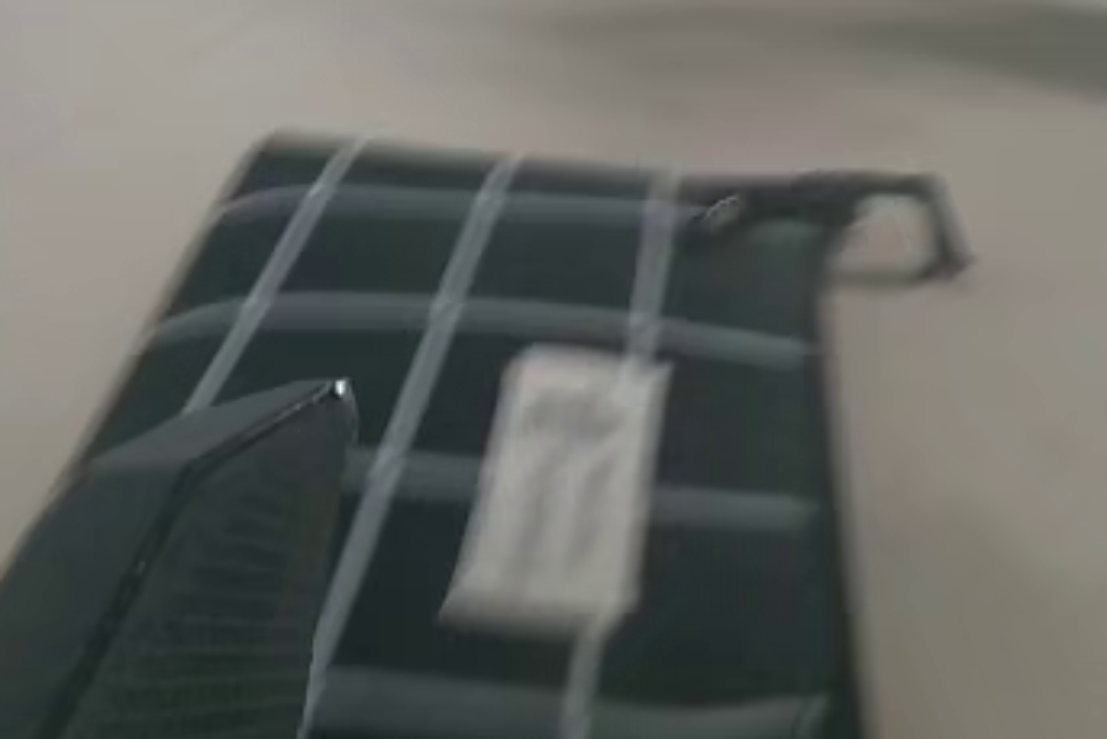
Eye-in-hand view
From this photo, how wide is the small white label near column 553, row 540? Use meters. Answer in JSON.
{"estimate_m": 0.027}
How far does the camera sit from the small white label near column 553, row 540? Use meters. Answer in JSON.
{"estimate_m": 0.198}
